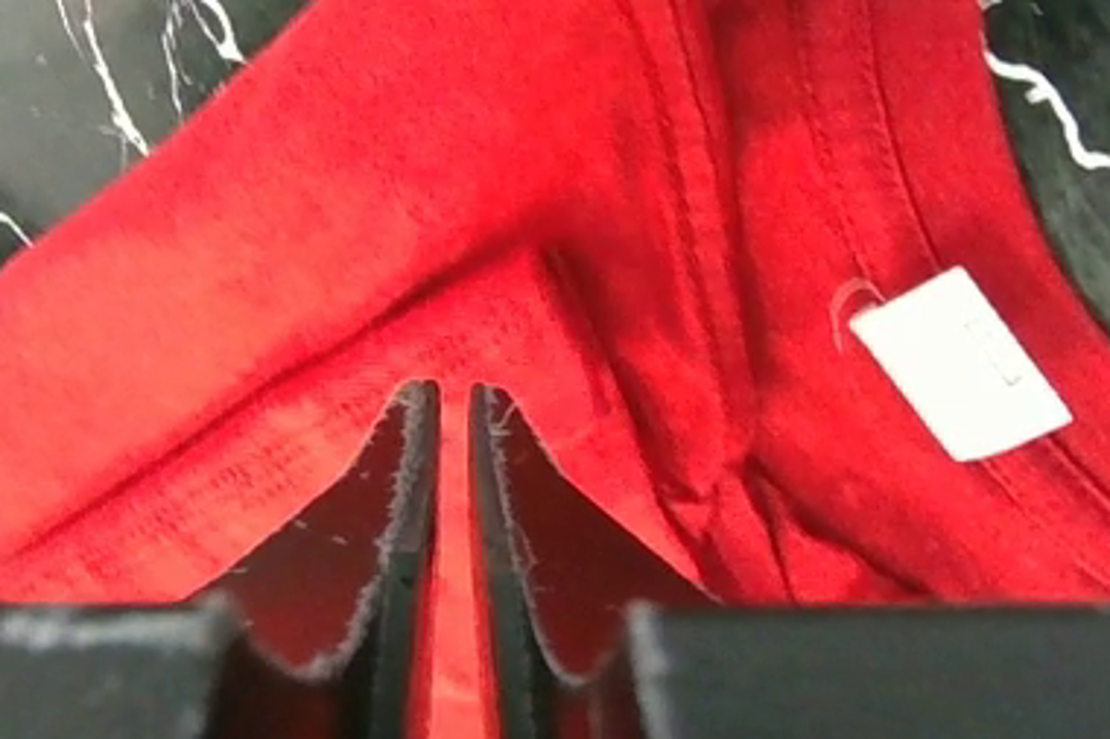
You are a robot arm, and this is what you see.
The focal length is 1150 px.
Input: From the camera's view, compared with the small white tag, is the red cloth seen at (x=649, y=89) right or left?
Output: left
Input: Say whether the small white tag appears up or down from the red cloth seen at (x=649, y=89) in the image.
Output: down
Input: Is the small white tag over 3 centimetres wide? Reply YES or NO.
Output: NO.
